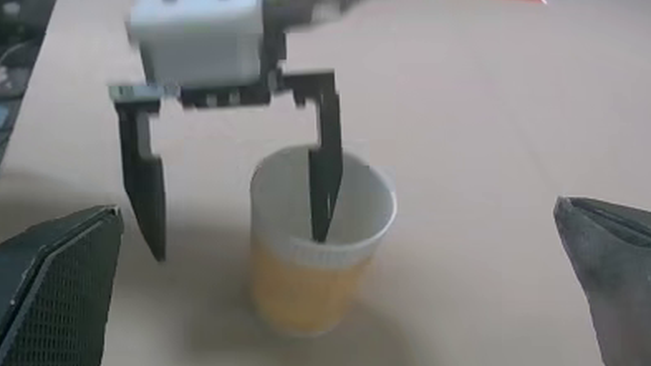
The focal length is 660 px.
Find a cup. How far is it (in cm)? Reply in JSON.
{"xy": [302, 280], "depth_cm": 31.5}
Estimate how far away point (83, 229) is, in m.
0.088
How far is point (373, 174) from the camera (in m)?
0.328
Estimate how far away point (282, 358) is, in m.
0.332
